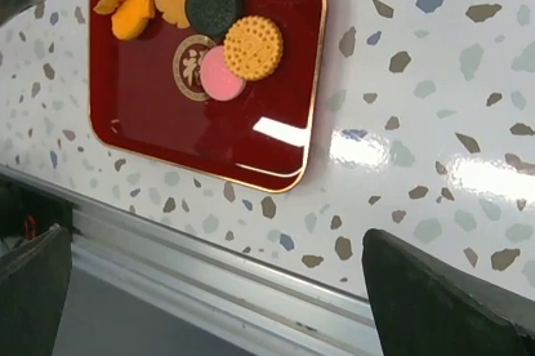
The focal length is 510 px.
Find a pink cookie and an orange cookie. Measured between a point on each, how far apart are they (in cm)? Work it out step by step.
Pink cookie: at (223, 85), depth ~ 41.5 cm
Orange cookie: at (254, 44), depth ~ 38.3 cm
Offset in the image plane ~ 3.5 cm
Depth offset = 41.5 - 38.3 = 3.2 cm
Straight-line distance = sqrt(offset in the image plane**2 + depth offset**2) = sqrt(3.5**2 + 3.2**2) = 4.7 cm
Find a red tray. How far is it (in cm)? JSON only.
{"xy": [252, 138], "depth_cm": 42.1}
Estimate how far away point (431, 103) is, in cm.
33.6
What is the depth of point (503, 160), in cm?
31.8
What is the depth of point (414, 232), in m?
0.359
